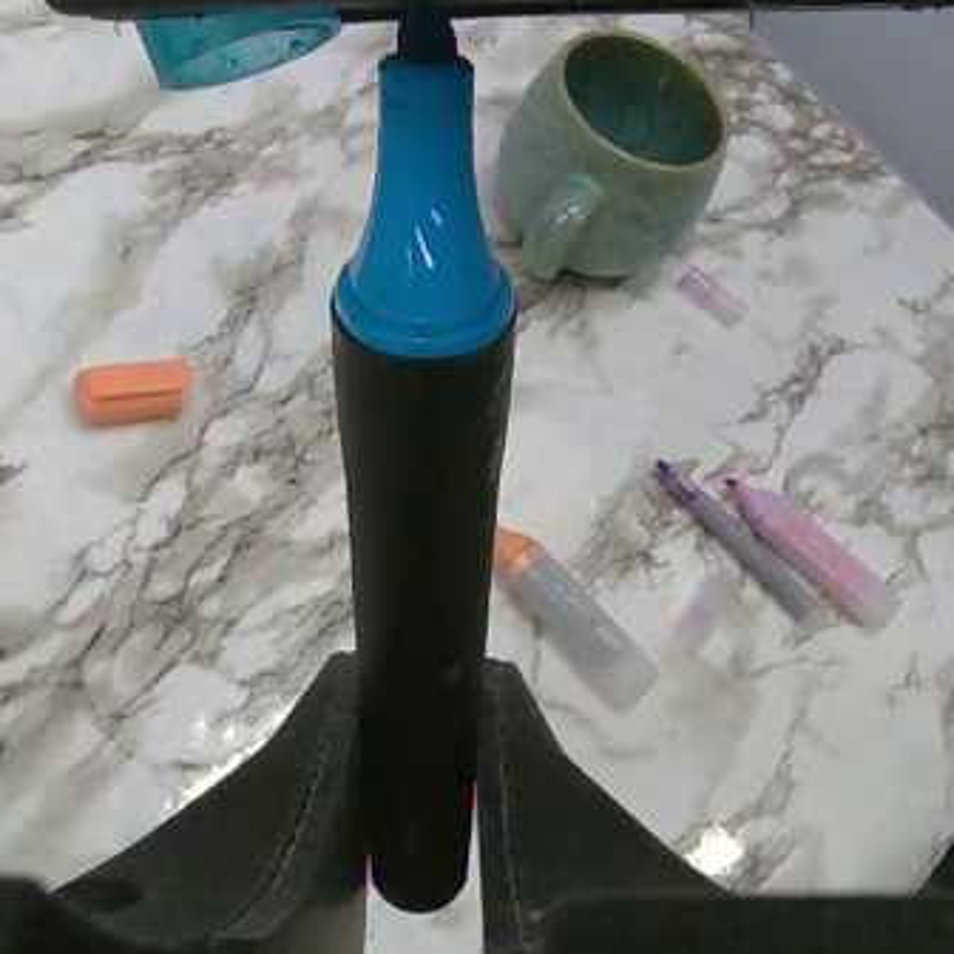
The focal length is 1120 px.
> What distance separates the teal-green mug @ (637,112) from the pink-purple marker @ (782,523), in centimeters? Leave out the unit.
22.3
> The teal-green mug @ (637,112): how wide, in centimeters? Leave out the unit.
9.9
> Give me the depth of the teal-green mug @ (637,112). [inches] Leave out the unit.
22.3
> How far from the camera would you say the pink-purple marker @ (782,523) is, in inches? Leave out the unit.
20.9
